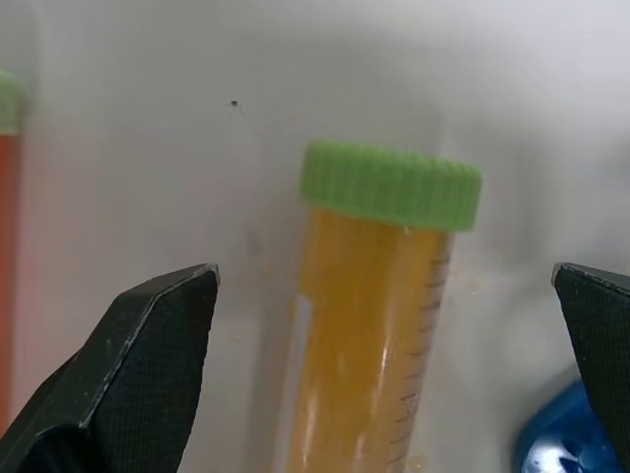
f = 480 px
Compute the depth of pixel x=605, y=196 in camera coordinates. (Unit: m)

0.107

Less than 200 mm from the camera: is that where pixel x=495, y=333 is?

yes

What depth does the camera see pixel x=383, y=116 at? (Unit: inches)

4.1

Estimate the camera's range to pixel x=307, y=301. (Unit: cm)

10.1

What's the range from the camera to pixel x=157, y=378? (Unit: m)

0.072

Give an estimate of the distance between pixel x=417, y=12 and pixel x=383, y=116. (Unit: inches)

0.9

